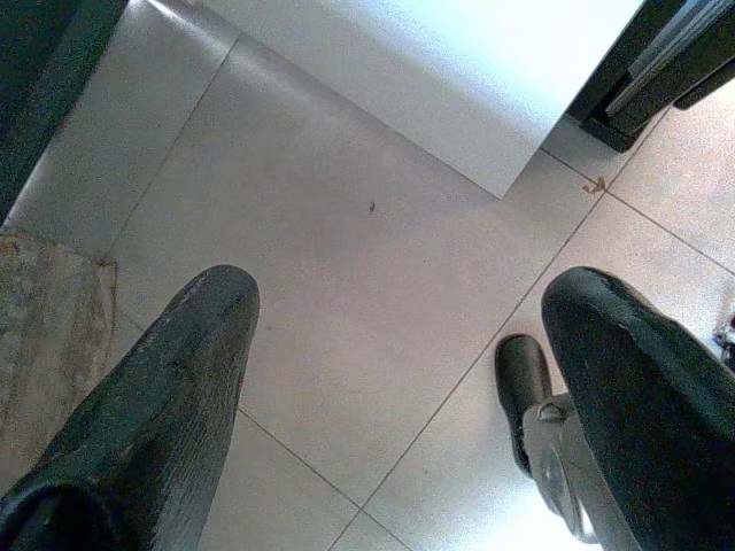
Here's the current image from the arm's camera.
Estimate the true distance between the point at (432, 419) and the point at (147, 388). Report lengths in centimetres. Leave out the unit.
62.7

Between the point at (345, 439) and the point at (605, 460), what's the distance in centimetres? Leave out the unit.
63.3

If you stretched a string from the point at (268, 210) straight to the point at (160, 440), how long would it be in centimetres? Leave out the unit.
66.8

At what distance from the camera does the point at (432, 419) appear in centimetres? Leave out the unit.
65.0

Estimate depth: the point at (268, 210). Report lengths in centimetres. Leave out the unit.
70.4

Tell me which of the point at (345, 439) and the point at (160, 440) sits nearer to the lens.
point at (160, 440)

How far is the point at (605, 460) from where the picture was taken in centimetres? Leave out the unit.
8.3

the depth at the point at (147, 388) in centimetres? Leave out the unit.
6.3

